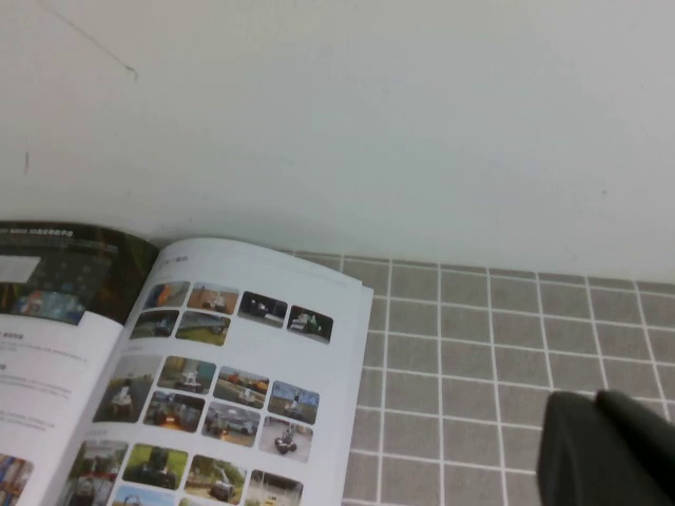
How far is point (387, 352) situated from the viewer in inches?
22.28

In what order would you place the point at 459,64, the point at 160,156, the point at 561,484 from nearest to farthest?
the point at 561,484 < the point at 459,64 < the point at 160,156

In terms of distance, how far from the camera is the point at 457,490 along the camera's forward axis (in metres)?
0.494

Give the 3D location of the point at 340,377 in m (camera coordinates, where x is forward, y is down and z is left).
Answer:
(0.540, 0.094, -0.003)

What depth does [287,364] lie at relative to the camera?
1.733ft

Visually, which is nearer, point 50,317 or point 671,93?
point 671,93

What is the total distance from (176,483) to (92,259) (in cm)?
23.4

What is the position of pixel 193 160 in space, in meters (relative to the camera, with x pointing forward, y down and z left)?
(0.520, -0.086, 0.116)

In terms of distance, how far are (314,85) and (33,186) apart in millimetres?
277

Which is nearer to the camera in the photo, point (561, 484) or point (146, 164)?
point (561, 484)

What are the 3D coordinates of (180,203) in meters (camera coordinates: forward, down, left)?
(0.572, -0.056, 0.138)

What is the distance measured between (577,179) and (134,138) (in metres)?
0.354

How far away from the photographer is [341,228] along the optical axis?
596 millimetres

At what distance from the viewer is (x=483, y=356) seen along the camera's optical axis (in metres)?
0.572

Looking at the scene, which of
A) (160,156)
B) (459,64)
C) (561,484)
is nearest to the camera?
(561,484)

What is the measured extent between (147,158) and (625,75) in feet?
1.180

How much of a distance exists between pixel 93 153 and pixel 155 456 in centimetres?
24.3

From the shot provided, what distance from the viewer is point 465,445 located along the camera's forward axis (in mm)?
517

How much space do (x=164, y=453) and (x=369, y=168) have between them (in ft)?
0.880

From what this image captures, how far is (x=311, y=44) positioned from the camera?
0.415m

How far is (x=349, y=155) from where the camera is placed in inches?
19.96

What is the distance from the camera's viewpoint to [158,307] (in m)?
0.548
